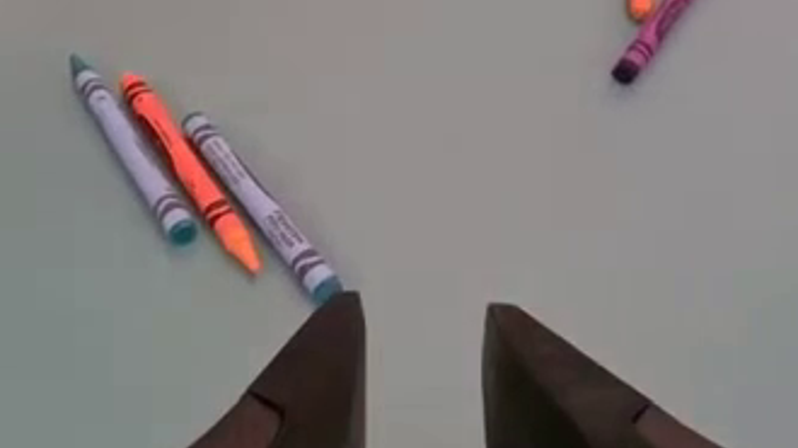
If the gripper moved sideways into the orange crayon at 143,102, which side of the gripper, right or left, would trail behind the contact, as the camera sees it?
right
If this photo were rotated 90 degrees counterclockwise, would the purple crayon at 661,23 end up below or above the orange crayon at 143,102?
above
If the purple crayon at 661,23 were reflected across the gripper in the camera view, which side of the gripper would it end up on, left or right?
left
